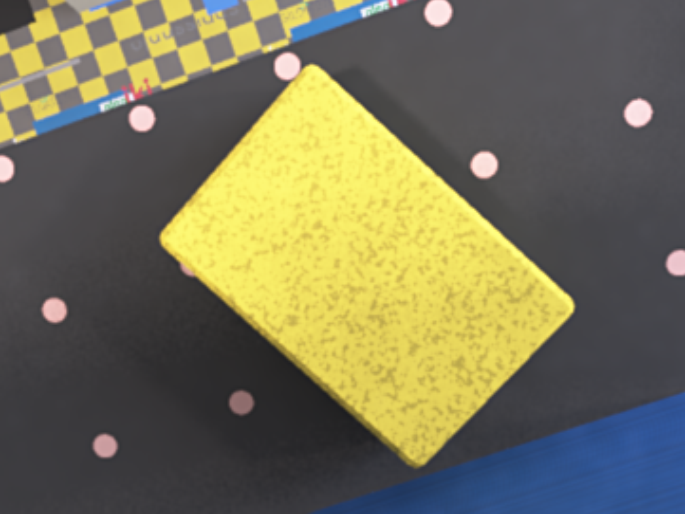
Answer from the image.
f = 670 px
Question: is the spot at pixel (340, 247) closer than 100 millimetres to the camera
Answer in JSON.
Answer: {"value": false}

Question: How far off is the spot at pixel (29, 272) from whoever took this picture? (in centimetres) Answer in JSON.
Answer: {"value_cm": 20.9}

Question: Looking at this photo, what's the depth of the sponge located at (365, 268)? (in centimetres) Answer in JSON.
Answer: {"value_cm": 18.8}

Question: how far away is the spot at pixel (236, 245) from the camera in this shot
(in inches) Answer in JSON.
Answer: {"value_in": 7.3}

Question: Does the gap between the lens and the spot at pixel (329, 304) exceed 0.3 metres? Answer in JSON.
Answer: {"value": false}

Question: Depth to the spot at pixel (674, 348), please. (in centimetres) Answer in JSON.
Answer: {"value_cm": 22.5}

